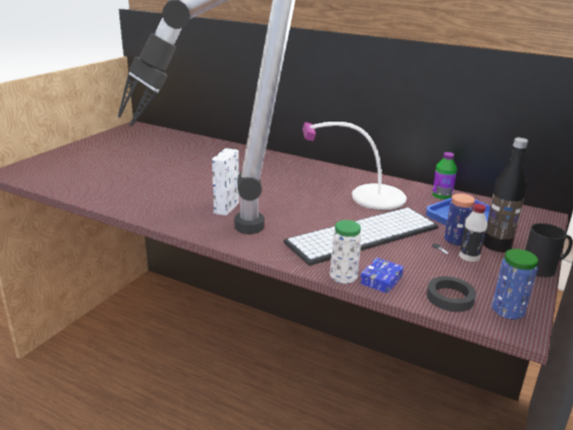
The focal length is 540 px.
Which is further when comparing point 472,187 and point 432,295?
point 472,187

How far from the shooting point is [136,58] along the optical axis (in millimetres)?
1327

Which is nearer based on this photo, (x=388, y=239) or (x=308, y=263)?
(x=308, y=263)

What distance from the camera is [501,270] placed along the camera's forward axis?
3.814 ft

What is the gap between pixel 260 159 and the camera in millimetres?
1417

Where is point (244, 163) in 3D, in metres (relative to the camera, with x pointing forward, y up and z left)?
(1.427, 0.134, 0.109)

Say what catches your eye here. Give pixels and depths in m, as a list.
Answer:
- box [382, 275]: 1.272 m
- jar [458, 218]: 1.428 m

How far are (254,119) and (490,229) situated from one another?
2.239 ft

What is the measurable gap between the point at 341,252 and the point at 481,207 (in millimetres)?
385

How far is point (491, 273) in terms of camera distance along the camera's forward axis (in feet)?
4.423

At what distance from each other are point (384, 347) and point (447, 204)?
775mm

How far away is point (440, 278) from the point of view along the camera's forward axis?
1.278 metres

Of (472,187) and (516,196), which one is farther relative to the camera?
(472,187)

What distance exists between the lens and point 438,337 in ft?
6.752

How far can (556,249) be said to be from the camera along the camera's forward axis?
130.2 cm

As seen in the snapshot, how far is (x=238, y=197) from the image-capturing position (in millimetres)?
1659

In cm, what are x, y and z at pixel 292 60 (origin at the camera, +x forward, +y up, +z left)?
(190.1, 54.1, -1.9)

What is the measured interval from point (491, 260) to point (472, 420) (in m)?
0.804
